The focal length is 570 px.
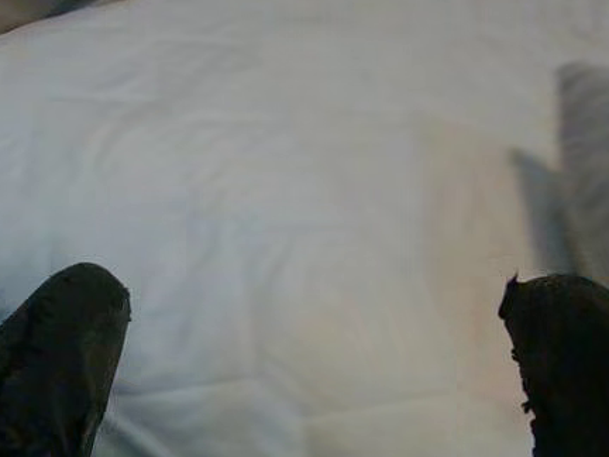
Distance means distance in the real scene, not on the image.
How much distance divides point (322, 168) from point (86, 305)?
35.3cm

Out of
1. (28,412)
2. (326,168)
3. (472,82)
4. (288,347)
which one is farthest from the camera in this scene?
(472,82)

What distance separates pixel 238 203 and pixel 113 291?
0.289 meters

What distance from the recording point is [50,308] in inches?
3.03

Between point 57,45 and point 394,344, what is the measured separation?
375 mm

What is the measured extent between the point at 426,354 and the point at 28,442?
11.57 inches

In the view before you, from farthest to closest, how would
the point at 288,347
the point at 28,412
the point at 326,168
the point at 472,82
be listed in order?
the point at 472,82 > the point at 326,168 > the point at 288,347 > the point at 28,412

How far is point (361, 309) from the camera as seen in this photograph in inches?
13.55

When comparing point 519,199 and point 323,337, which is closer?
point 323,337

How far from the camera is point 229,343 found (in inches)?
12.83

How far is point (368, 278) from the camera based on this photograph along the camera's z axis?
0.361 metres

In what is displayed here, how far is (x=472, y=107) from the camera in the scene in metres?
0.561

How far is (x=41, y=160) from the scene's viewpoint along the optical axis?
37.4 centimetres

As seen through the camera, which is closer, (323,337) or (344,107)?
(323,337)

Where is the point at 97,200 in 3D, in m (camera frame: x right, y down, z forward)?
(-0.134, -0.017, 0.363)

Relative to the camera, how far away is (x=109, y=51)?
487mm

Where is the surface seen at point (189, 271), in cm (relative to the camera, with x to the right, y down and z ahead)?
(-7.1, 2.7, 34.5)

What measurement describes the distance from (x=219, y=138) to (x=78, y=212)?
0.120 meters

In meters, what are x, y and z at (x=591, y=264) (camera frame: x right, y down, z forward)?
(0.165, 0.021, 0.335)

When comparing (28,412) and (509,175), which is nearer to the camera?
(28,412)

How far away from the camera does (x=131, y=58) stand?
1.595 ft

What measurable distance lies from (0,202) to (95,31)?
228mm

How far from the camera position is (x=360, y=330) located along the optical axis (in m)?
0.336
